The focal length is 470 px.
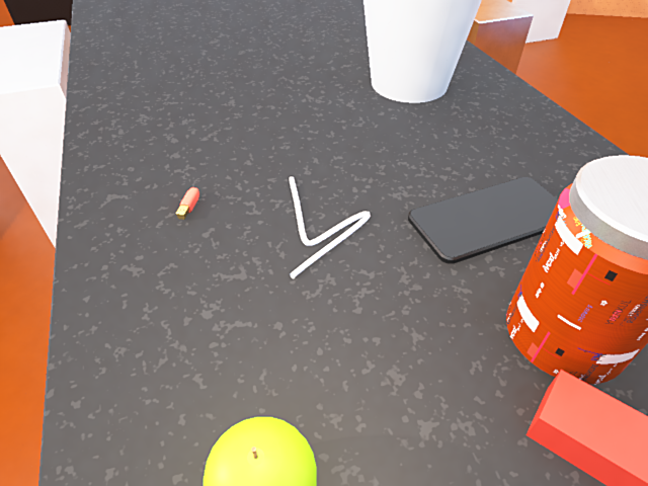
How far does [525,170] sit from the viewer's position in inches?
19.96

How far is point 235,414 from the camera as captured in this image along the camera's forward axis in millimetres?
314

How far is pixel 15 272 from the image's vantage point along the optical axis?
150.2 centimetres

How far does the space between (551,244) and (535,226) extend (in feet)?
0.512

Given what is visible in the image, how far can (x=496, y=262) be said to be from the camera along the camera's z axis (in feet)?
1.350

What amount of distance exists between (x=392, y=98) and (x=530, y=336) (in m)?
0.390

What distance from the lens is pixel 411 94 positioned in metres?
0.601

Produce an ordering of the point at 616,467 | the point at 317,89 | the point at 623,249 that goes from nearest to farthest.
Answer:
the point at 623,249, the point at 616,467, the point at 317,89

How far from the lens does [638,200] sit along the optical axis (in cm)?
25.6

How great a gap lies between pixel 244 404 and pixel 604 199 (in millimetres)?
255

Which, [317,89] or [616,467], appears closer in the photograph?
[616,467]

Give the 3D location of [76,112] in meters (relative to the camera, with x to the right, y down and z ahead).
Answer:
(-0.314, -0.165, 0.591)

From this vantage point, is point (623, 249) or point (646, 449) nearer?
point (623, 249)

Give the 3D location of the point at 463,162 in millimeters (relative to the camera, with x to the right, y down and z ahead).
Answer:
(154, -89, 517)

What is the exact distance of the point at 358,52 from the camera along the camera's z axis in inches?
28.42

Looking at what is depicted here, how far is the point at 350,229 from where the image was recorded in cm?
43.4

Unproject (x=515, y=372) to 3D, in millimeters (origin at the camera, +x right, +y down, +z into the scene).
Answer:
(138, 93, 336)

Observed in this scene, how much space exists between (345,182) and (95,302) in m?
0.262

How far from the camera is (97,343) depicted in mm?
352

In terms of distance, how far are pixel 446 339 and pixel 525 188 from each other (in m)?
0.206

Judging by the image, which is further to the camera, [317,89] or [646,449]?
[317,89]

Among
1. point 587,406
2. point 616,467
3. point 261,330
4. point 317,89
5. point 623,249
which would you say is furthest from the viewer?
point 317,89

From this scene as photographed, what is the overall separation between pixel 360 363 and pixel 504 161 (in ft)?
1.006
